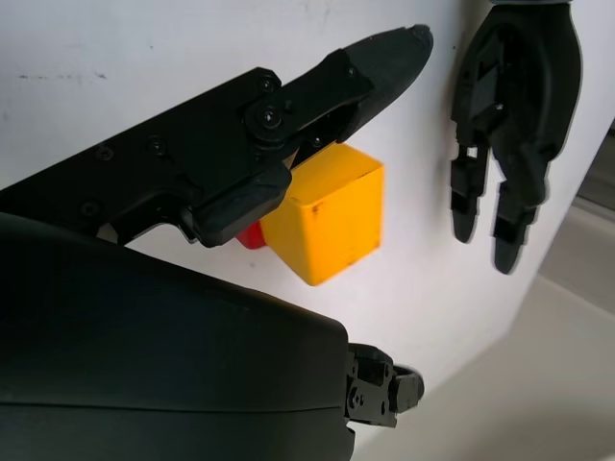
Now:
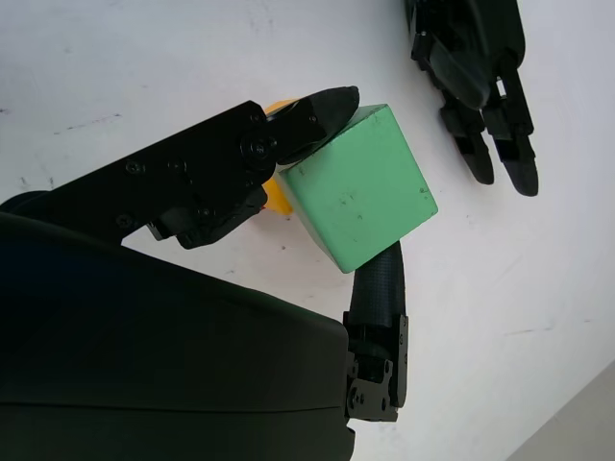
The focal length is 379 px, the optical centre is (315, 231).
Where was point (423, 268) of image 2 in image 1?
[367, 290]
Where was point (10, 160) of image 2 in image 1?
out of view
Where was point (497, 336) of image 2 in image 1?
[397, 348]
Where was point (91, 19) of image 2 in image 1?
out of view
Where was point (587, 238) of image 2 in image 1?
[487, 275]
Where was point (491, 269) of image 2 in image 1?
[416, 294]
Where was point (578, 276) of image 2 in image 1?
[469, 303]
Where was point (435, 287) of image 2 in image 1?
[370, 307]
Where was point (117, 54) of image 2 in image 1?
out of view
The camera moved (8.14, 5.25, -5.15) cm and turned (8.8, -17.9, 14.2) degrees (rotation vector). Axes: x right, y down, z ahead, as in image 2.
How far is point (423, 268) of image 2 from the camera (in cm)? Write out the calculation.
Same point in image 1: (367, 290)
Lens distortion: small
Without the rotation = (367, 290) rotated by (-8.8, 17.9, -14.2) degrees = (524, 328)
Parallax in x = 524 - 423 = 101 px
Pixels from centre = 524 - 315 = 209 px
Depth = (focal length * move right - pixels from centre * move ahead) / parallax = (379 * 8.14 - 209 * (-5.15)) / 101 = (3085.06 - (-1076.35)) / 101 = 4161.41 / 101 = 41.2 cm
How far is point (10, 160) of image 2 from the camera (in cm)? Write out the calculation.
Same point in image 1: out of view, so can't triangulate
Estimated depth ≈ 23.1 cm
